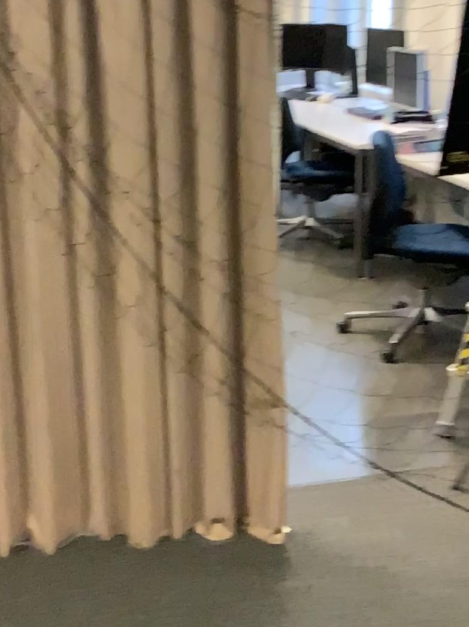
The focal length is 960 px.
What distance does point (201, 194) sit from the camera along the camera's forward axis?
2.57 meters

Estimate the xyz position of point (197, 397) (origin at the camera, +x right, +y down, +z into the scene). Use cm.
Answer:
(-11, 24, 272)

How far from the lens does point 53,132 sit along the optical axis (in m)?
2.41

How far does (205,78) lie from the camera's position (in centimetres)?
248

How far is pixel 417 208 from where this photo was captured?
4371 mm

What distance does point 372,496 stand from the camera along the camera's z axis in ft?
9.90

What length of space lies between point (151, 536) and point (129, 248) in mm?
849

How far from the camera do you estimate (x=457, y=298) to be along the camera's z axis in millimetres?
4299

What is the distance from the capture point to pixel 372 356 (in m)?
4.08

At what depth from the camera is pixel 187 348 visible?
2698 millimetres

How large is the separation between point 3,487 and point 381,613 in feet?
3.56

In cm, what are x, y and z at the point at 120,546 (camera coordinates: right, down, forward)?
(-33, 66, 279)

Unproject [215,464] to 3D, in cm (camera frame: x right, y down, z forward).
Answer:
(-6, 43, 275)

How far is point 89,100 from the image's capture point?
2.37m

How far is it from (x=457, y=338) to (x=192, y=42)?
2.14 m
